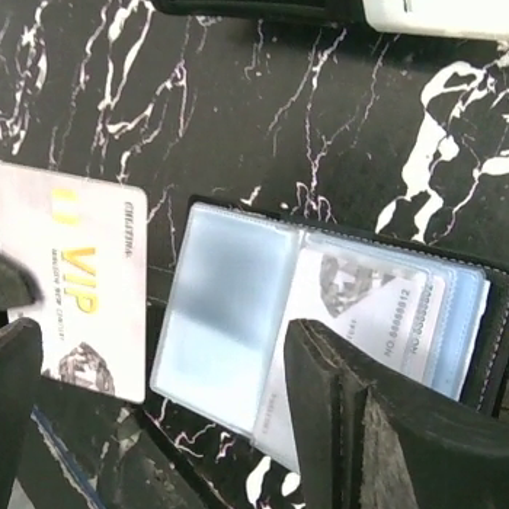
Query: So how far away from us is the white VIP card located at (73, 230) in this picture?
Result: 17.8 cm.
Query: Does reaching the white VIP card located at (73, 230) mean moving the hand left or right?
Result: Left.
